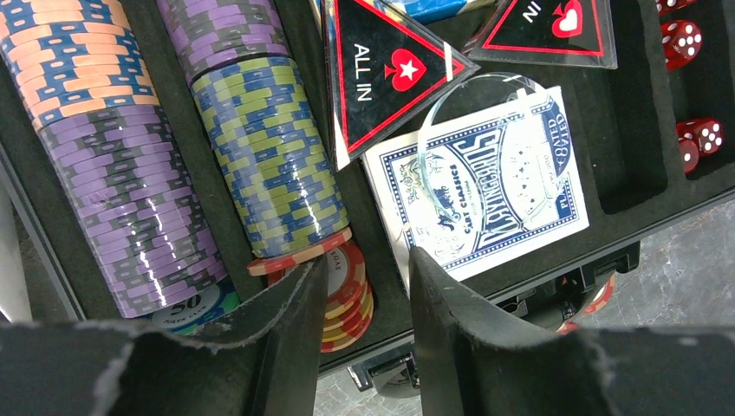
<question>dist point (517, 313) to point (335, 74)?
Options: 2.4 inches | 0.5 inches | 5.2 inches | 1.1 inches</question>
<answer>5.2 inches</answer>
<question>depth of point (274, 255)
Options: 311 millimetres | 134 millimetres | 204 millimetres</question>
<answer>134 millimetres</answer>
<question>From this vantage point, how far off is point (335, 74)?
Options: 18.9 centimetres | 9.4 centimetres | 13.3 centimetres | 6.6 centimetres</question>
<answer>13.3 centimetres</answer>
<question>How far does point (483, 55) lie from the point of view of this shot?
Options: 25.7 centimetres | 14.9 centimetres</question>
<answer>14.9 centimetres</answer>
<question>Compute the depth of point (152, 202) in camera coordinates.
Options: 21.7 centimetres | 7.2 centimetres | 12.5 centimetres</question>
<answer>12.5 centimetres</answer>
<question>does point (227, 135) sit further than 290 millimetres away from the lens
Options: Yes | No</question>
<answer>No</answer>
